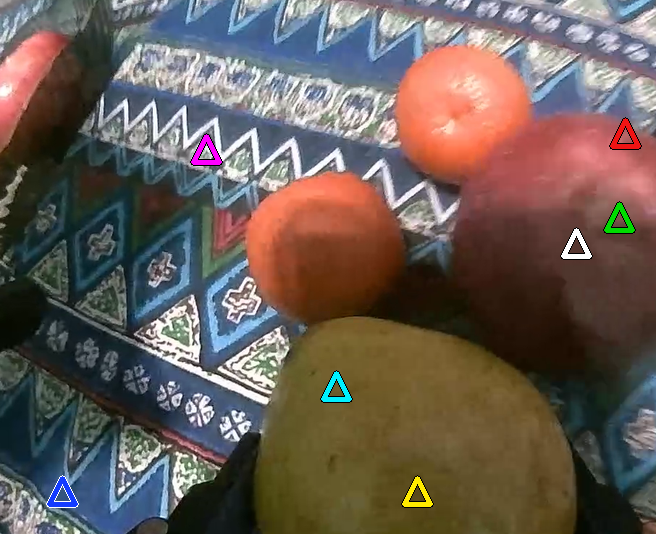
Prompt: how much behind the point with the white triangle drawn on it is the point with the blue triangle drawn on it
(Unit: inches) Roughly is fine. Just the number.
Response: 2

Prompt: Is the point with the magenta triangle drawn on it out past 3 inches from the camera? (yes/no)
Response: Yes

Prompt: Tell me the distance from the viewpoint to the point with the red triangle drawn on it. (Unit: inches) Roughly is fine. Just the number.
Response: 3

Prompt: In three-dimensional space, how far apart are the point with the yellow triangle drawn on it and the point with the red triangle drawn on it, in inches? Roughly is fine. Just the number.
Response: 4

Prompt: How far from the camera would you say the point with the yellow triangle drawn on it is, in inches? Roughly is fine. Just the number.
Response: 3

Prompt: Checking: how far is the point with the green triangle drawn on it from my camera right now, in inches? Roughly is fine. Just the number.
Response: 3

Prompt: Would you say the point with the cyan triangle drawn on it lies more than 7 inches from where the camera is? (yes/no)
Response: No

